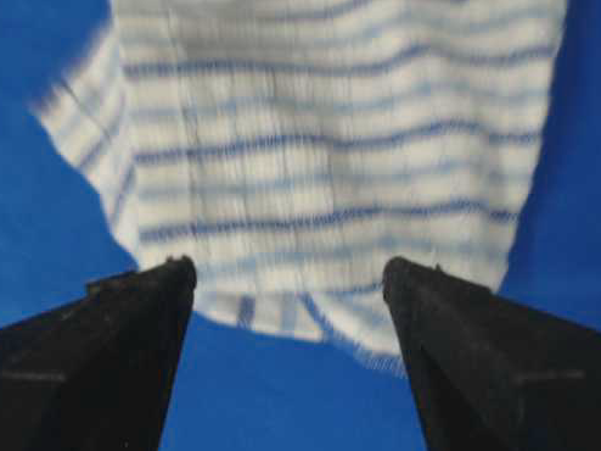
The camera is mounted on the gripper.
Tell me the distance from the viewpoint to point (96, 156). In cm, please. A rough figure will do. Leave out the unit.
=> 27
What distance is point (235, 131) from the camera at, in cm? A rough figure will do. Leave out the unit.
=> 26
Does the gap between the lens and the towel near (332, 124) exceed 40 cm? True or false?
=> false
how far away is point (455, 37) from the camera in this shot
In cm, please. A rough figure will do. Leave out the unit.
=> 27
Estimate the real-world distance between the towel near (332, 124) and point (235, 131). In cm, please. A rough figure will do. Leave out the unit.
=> 3
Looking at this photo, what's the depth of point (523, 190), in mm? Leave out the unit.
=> 267
